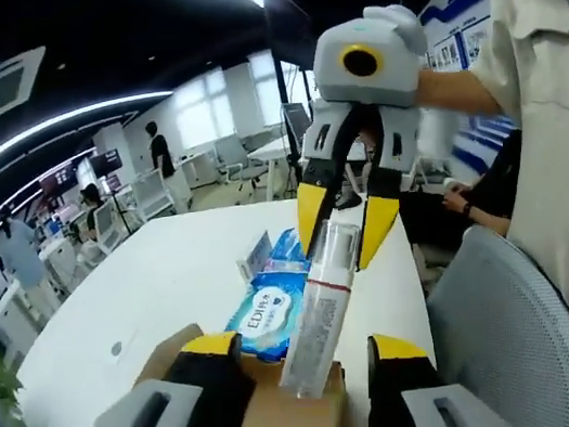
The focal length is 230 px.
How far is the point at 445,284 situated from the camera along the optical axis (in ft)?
0.912

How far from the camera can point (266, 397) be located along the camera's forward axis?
0.759 feet

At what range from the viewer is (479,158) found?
142.9 cm

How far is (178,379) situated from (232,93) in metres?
4.934

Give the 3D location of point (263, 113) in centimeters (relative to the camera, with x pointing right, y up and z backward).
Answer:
(-44.0, 200.3, -425.1)

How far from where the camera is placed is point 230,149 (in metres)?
3.116

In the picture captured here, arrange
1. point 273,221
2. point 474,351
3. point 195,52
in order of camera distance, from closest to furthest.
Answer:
1. point 474,351
2. point 273,221
3. point 195,52

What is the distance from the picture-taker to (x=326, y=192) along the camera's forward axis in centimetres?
15.1

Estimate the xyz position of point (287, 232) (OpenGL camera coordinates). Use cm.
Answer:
(0.7, -4.2, -49.9)

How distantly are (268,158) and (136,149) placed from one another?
4.867 m

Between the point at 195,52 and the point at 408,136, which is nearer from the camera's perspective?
the point at 408,136

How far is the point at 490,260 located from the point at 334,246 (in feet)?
0.796

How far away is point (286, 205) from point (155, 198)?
7.516ft

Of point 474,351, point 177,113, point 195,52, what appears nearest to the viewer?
point 474,351

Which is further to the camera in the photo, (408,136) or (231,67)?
(231,67)

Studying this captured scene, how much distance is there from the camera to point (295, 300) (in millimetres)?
353

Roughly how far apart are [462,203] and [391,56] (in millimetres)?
846

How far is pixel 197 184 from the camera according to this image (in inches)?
181.65

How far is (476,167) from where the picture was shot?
1502 mm

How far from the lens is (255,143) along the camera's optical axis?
447.1 cm

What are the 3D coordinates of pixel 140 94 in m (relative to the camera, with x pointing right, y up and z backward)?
(-3.017, 2.484, -3.556)

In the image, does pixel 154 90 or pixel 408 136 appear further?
pixel 154 90

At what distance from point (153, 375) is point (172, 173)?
3.357 m
